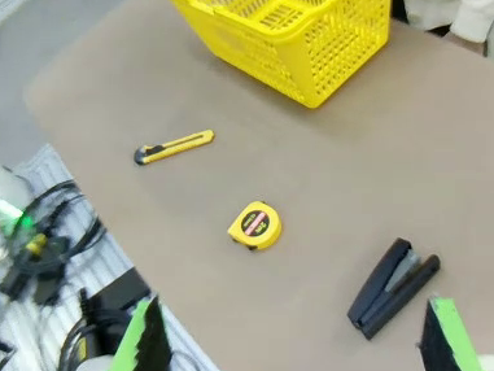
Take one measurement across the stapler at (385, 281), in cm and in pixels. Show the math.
Real span ≈ 5.3 cm
Opposite edges: (373, 269), (407, 302)
Span in pixels = √((407 − 373)² + (302 − 269)²) = 47 px
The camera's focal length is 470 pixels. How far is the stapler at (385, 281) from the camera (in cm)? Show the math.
Distance = focal length × real span / span in pixels = 470 × 5.3 / 47 = 53.0 cm
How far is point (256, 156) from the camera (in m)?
0.701
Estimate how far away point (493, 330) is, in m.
0.467
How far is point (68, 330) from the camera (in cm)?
77.6
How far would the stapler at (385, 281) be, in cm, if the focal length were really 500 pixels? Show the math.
Distance = focal length × real span / span in pixels = 500 × 5.3 / 47 = 56.4 cm
